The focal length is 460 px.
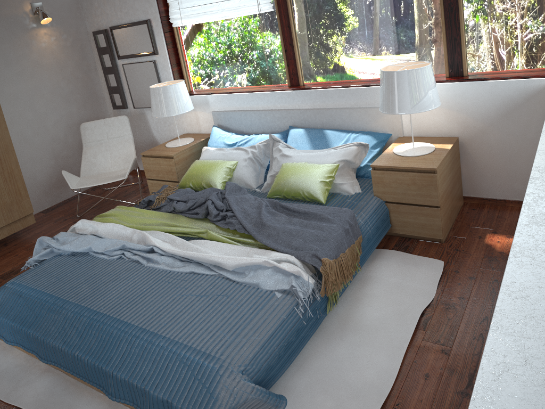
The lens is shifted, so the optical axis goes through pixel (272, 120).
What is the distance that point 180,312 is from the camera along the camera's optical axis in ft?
7.27

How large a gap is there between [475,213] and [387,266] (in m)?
0.91

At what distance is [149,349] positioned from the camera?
2.03m

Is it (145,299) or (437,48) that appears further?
(437,48)

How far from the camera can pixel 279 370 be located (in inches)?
78.9

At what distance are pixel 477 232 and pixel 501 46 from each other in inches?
49.2

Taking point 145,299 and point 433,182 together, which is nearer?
point 145,299

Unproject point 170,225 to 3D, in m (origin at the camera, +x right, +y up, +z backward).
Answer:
(-0.66, -0.68, -3.02)

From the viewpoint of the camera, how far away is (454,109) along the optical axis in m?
3.29

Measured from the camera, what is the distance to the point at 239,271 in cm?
241

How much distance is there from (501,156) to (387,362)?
177cm

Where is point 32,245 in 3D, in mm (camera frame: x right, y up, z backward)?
(-2065, -1081, -3999)

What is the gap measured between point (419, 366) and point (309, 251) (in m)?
0.69

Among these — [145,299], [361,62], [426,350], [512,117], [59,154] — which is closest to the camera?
[426,350]

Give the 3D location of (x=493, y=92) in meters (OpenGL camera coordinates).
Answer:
(1.49, 0.18, -3.12)

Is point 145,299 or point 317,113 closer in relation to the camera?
point 145,299

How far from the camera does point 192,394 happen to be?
1801 millimetres

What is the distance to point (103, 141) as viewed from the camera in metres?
4.85

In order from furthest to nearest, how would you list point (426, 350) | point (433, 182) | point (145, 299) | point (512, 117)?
1. point (512, 117)
2. point (433, 182)
3. point (145, 299)
4. point (426, 350)

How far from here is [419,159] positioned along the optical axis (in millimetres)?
3019

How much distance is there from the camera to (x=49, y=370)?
7.87 feet

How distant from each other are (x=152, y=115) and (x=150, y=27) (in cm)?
95

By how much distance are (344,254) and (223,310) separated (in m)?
0.68
